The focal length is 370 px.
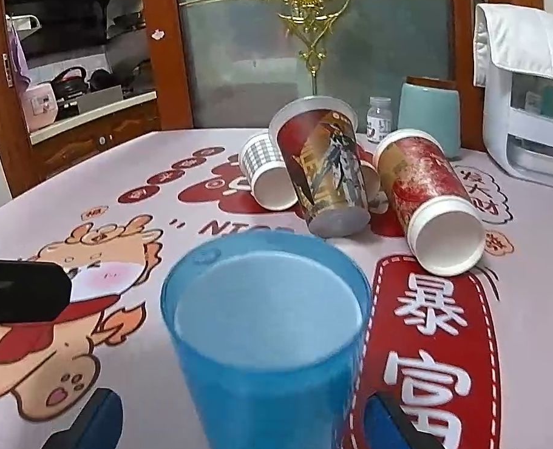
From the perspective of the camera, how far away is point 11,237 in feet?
1.36

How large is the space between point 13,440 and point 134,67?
7.534 feet

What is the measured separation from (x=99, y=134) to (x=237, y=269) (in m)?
1.80

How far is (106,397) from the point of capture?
9.3 centimetres

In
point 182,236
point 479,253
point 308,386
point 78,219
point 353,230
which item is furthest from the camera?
point 78,219

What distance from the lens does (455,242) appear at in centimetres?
27.5

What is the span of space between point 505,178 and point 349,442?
53.9cm

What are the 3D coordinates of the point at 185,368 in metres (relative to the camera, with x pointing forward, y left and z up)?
(0.099, 0.026, -0.041)

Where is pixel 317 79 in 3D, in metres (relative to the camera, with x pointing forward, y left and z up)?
(0.790, -0.094, 0.329)

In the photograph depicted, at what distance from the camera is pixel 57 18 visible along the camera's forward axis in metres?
1.76

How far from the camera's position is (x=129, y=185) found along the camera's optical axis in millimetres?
536

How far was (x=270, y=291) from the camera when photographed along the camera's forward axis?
0.12 metres

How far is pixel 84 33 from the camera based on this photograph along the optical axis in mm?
1999

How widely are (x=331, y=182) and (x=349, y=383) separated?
226mm

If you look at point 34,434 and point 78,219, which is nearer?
point 34,434

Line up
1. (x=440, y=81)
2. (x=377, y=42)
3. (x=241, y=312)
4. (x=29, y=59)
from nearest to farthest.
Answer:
1. (x=241, y=312)
2. (x=440, y=81)
3. (x=377, y=42)
4. (x=29, y=59)

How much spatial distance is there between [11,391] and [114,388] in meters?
0.08

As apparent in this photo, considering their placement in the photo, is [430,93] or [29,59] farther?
[29,59]

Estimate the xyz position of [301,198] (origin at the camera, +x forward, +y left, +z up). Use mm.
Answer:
(331, -22, 24)

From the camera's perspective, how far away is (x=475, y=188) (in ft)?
1.56

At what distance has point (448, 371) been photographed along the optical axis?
0.20m

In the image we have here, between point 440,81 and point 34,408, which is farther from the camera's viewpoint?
point 440,81

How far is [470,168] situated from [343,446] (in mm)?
536
